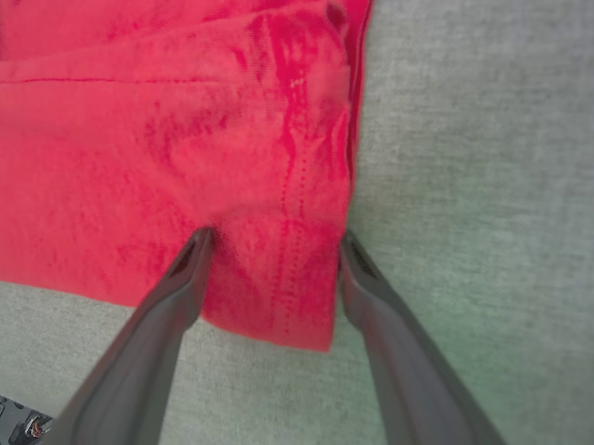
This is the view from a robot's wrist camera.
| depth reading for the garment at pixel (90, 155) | 10.6 cm |
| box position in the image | Not in frame |
